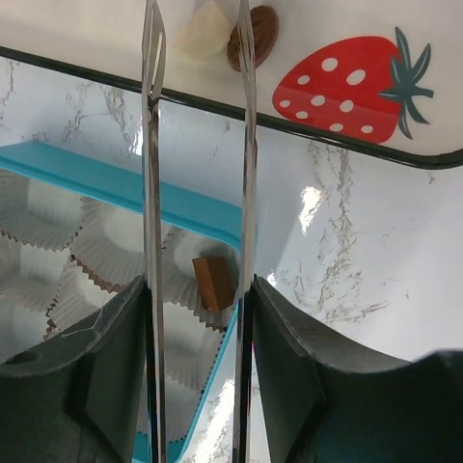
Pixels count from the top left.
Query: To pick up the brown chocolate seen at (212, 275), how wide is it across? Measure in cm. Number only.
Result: 2.2
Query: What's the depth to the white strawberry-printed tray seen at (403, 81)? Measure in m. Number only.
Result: 0.207
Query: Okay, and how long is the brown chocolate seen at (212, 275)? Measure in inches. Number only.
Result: 1.4
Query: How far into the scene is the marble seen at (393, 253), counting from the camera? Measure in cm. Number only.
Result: 24.3
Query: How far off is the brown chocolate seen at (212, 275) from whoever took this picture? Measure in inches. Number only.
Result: 9.5
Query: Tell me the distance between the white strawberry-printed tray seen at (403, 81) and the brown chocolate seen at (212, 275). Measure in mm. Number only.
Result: 156
